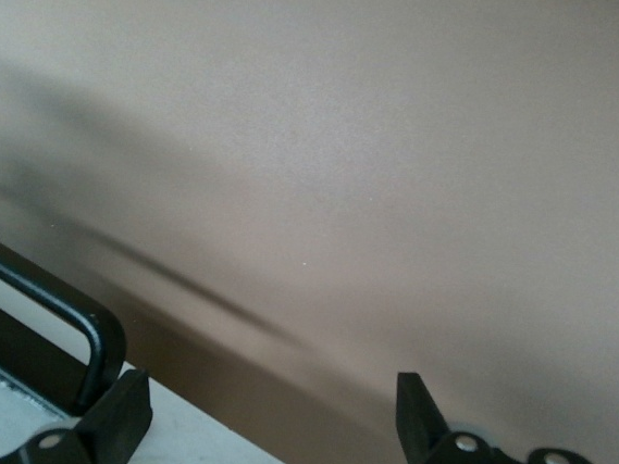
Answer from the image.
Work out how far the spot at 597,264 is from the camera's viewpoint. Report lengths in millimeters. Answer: I'd say 245 millimeters.
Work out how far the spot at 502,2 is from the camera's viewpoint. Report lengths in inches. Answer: It's about 10.1 inches away.
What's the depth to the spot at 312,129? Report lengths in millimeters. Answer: Somewhere near 285 millimeters.
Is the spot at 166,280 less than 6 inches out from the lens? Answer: No.
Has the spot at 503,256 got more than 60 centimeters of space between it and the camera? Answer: No.
